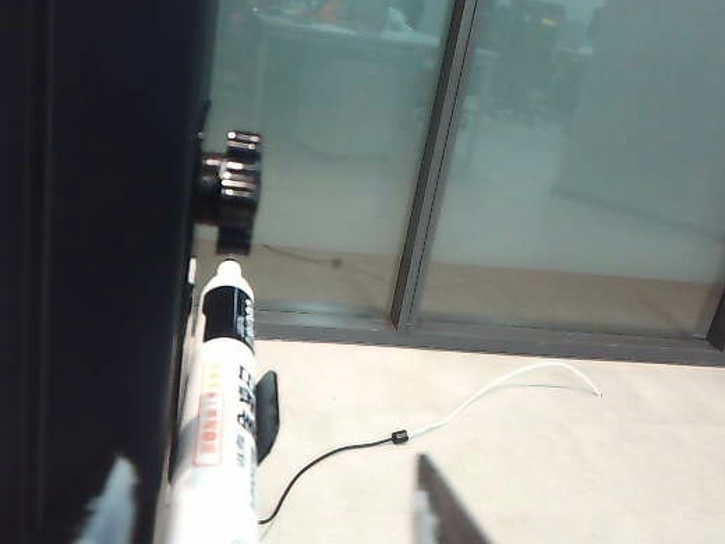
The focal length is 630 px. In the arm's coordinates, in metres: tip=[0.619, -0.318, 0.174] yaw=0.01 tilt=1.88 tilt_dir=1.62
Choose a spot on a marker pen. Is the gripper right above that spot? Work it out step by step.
Marker pen: at (220, 430)
Where the gripper would land: (263, 529)
Offset right in the image ≈ -0.011 m
Offset up in the image ≈ 0.020 m
Image right, in the arm's axes = (cos(yaw), sin(yaw)) = (cos(0.01), sin(0.01)) = (1.000, 0.010)
Image up, in the arm's axes = (-sin(yaw), cos(yaw)) = (-0.010, 1.000)
Move = offset right × image right + offset up × image up = -0.011 × (1.000, 0.010) + 0.020 × (-0.010, 1.000) = (-0.011, 0.020) m
Goal = tip + move = (0.619, -0.318) + (-0.011, 0.020) = (0.608, -0.298) m
Distance to move = √((-0.011)² + 0.020²) = 0.023 m
Lined up (within 0.02 m)? 0.023 ≥ 0.02, so no
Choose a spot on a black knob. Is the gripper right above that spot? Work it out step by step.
Black knob: at (229, 183)
Where the gripper would land: (263, 529)
Offset right in the image ≈ -0.015 m
Offset up in the image ≈ 0.019 m
Image right, in the arm's axes = (cos(yaw), sin(yaw)) = (cos(0.01), sin(0.01)) = (1.000, 0.010)
Image up, in the arm's axes = (-sin(yaw), cos(yaw)) = (-0.010, 1.000)
Move = offset right × image right + offset up × image up = -0.015 × (1.000, 0.010) + 0.019 × (-0.010, 1.000) = (-0.015, 0.019) m
Goal = tip + move = (0.619, -0.318) + (-0.015, 0.019) = (0.604, -0.299) m
Distance to move = √((-0.015)² + 0.019²) = 0.024 m
Lined up (within 0.02 m)? 0.024 ≥ 0.02, so no
